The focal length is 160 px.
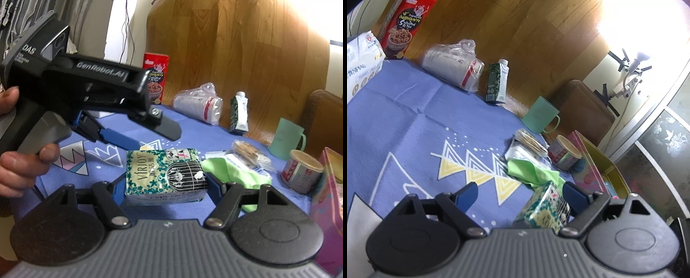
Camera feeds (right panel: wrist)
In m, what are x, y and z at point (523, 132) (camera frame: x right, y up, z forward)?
(0.002, 0.030, 0.322)

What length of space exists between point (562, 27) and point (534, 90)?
0.25 metres

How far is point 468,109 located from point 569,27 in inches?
16.29

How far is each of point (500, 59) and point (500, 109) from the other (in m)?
0.15

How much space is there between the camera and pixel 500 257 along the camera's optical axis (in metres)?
0.05

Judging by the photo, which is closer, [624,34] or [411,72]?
[411,72]

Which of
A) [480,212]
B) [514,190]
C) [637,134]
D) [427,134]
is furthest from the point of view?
[637,134]

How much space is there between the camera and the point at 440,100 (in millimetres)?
275

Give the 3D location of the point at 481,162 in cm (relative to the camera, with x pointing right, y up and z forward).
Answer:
(-6.1, -2.3, 23.2)

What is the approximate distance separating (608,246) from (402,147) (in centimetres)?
20.5

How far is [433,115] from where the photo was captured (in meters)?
0.23

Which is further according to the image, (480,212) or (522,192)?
(522,192)

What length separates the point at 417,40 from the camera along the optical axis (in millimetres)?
318

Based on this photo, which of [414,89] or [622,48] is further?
[622,48]

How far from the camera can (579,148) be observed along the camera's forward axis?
0.44 m

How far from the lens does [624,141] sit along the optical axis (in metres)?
0.75

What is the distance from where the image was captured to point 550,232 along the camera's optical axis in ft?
0.19

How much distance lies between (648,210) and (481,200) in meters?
0.17

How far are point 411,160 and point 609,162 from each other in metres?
0.68

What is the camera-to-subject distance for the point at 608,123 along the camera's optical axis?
26.01 inches

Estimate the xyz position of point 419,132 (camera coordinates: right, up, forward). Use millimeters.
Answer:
(-139, 20, 184)

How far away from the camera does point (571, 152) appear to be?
37.5cm

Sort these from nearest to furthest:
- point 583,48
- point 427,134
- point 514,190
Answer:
1. point 427,134
2. point 514,190
3. point 583,48
